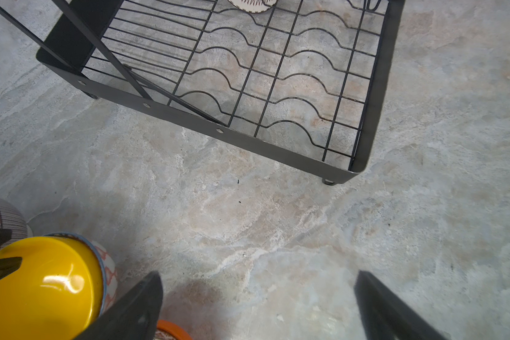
Q1. How far forward is the yellow bowl at (41, 305), measured from the fingertips along where the gripper points? Report lengths in m.
A1. 0.062 m ahead.

Q2. Where do I need to move, side to side and up and down, to be pointing at the dish rack at (273, 81)? Report lengths in m.
A2. Adjust 0.024 m to the right and 0.057 m up.

Q3. Give the along-axis distance from the fingertip plane to the dish rack at (273, 81). Report lengths in m.
A3. Still 0.253 m.

